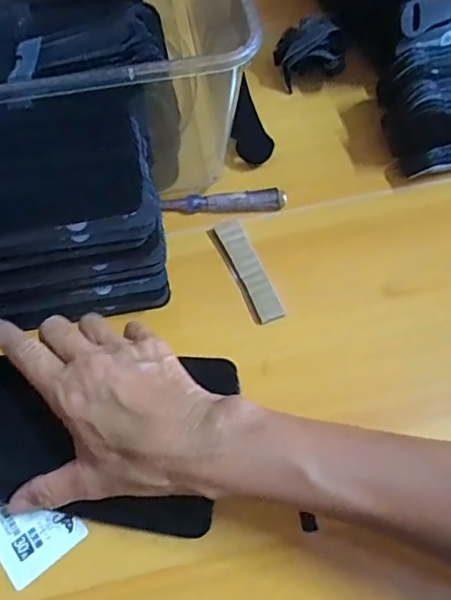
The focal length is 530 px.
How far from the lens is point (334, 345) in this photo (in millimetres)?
368

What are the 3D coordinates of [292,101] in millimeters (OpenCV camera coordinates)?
(58, -174, 465)

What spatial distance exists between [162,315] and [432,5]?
0.316 m

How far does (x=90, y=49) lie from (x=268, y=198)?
167mm

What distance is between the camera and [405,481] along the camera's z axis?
246 millimetres

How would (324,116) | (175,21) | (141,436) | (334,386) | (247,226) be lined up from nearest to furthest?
(141,436), (334,386), (247,226), (324,116), (175,21)

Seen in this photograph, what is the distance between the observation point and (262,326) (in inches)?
14.62

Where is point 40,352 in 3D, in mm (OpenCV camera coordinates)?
(-106, 30, 302)

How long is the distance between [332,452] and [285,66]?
33.7cm

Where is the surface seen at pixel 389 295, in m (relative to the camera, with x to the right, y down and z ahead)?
(0.120, -0.003, 0.391)

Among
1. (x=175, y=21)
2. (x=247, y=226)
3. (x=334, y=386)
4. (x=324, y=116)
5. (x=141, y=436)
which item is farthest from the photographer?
(x=175, y=21)

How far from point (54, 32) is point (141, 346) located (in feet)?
0.852

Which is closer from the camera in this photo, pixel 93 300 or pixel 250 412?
pixel 250 412

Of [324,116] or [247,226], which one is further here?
[324,116]

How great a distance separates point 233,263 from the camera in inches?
15.26

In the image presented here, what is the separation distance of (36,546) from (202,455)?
13.6 cm

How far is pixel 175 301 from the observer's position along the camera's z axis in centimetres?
38.2

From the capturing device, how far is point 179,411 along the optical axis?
0.274 m

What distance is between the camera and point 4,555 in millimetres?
313

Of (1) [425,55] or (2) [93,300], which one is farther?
(1) [425,55]

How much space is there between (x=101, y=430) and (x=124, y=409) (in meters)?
0.016

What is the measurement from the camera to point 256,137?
43.0 cm

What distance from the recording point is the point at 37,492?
299 mm
